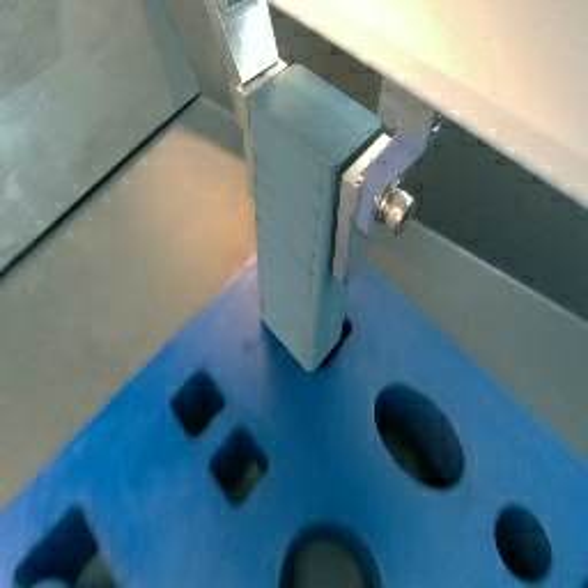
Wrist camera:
<question>Which of the two, the bar at x=299, y=230 or the board at x=138, y=494, is further from the camera?</question>
<answer>the board</answer>
<question>Tell which is farther away: point x=550, y=210 or point x=575, y=150.</question>
<answer>point x=550, y=210</answer>
<question>When you look at this picture and think about how far things are from the camera, which would you say is nearer, point x=129, y=511 or point x=24, y=343?</question>
<answer>point x=129, y=511</answer>
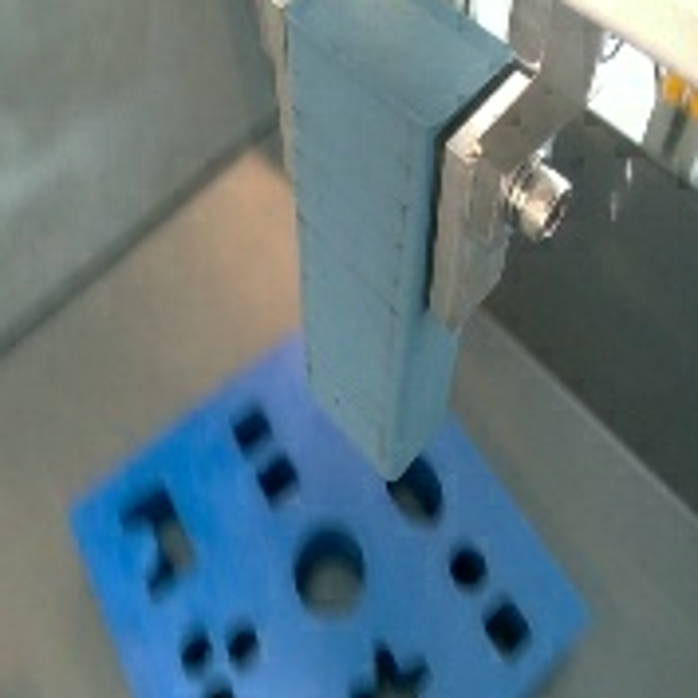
<question>Which of the two, point x=136, y=285 or point x=289, y=577, is further from the camera?</question>
<answer>point x=136, y=285</answer>
<question>Tell which is farther away: the blue board at x=254, y=546 or point x=80, y=222.</question>
<answer>point x=80, y=222</answer>
<question>When you look at this picture and think about how far things are from the camera, which would you say is nearer, point x=565, y=475 or point x=234, y=254?</question>
<answer>point x=565, y=475</answer>
